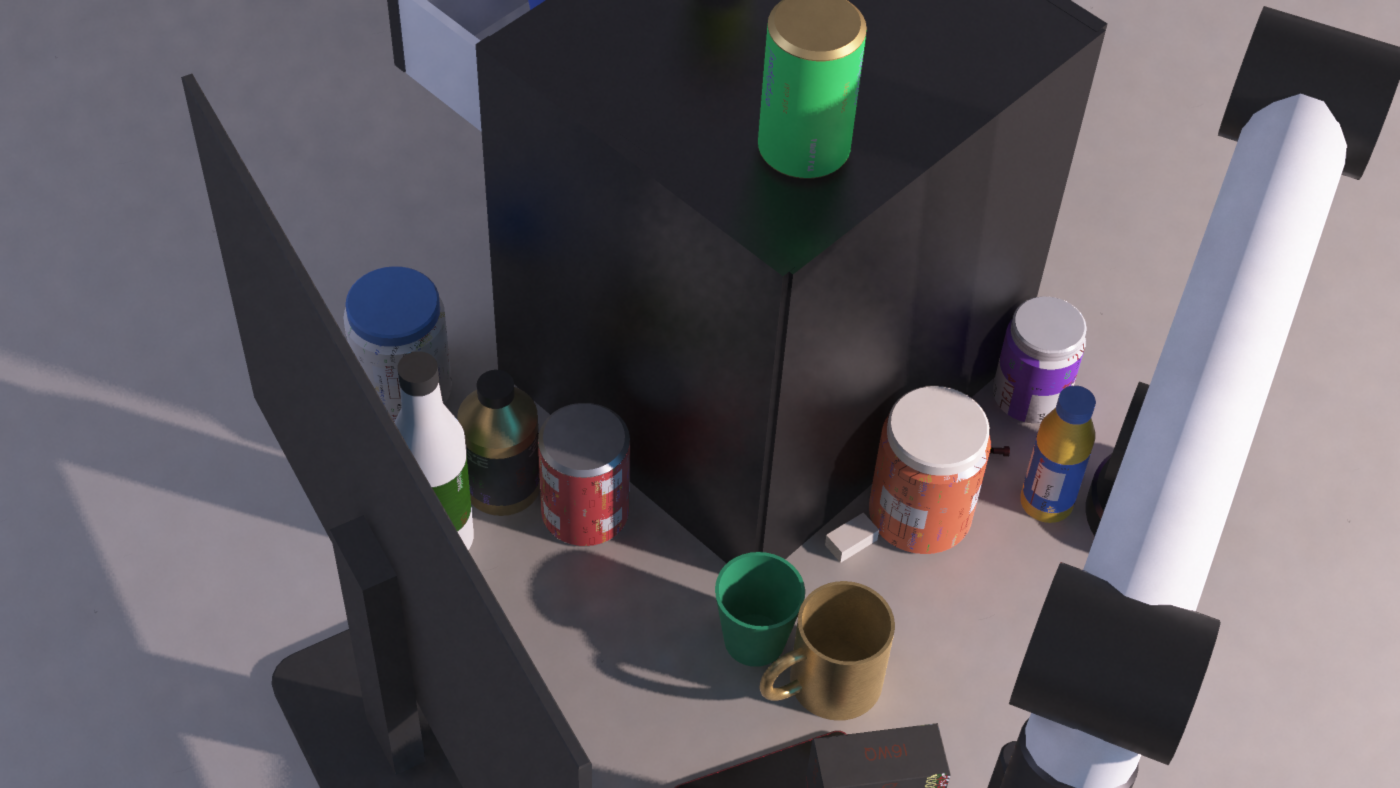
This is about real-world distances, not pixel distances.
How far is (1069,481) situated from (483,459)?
48.5 cm

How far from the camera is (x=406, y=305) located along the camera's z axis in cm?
172.7

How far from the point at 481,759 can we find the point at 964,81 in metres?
0.60

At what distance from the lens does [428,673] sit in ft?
4.71

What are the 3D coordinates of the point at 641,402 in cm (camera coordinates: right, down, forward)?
(-4.7, 0.7, 167.3)

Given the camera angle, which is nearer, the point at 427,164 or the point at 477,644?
the point at 477,644

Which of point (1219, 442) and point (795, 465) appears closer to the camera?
point (1219, 442)

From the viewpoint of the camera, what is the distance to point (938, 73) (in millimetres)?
1528

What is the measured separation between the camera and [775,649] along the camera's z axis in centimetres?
165.1

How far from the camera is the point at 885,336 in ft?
5.25

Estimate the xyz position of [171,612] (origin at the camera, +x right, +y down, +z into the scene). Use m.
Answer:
(-0.430, 0.178, 1.684)

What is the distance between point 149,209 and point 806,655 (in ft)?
2.59

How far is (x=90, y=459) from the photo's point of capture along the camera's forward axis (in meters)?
1.77

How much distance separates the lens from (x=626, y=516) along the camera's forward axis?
5.712 feet

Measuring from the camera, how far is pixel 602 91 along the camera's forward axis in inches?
59.25

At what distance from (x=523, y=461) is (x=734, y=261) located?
0.34 metres
